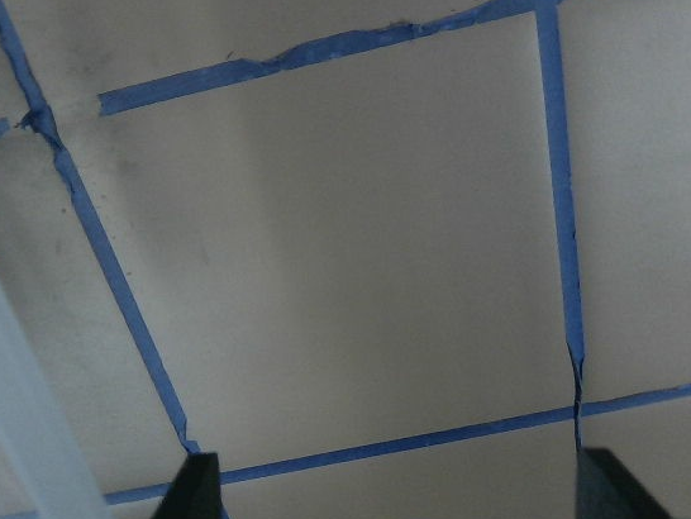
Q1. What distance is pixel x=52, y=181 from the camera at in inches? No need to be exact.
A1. The camera sees pixel x=52, y=181 at a depth of 12 inches.

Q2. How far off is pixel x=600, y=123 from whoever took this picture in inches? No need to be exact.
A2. The image puts pixel x=600, y=123 at a depth of 11 inches.

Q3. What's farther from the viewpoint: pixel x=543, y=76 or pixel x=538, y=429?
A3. Between pixel x=543, y=76 and pixel x=538, y=429, the greater distance from the camera belongs to pixel x=538, y=429.

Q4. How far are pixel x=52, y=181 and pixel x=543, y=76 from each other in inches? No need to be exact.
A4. The 3D distance between pixel x=52, y=181 and pixel x=543, y=76 comes to 10 inches.

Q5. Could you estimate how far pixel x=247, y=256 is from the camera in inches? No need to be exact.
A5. Pixel x=247, y=256 appears at a camera distance of 12 inches.

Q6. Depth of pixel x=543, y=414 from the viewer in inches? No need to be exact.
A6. The depth of pixel x=543, y=414 is 14 inches.

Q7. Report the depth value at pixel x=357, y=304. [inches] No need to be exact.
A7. The camera sees pixel x=357, y=304 at a depth of 13 inches.

